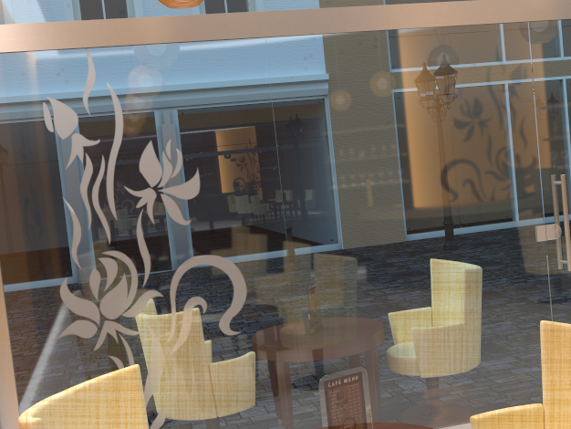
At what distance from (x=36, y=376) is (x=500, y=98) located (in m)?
3.11

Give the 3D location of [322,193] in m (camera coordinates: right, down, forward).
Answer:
(0.21, -0.12, 4.66)

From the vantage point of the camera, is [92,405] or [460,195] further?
[460,195]

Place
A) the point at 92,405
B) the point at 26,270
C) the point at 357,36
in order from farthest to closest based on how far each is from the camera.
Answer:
1. the point at 357,36
2. the point at 26,270
3. the point at 92,405

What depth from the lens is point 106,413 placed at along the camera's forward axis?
3256 mm

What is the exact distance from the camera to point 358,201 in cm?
471

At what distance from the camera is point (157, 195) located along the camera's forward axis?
14.7ft

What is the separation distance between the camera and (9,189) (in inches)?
170

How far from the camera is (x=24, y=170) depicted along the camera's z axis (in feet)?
14.2

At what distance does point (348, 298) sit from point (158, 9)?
194 centimetres

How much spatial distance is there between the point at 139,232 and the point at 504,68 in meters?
2.39

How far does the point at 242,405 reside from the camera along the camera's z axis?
15.1ft

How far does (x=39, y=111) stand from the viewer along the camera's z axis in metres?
4.33

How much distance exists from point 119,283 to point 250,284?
0.72 metres

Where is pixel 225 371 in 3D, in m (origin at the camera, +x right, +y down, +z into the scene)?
(-0.34, 0.89, 4.58)

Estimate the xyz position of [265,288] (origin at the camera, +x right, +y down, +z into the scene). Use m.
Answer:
(-0.11, 0.42, 4.61)

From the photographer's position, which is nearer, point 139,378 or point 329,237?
point 139,378

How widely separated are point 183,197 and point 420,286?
1494 millimetres

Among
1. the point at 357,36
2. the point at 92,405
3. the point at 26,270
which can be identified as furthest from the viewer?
the point at 357,36

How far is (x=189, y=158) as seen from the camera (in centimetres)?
450

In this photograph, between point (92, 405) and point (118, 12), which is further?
point (118, 12)

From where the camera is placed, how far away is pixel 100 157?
4.40 m

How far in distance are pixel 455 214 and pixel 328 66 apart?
1.17 metres
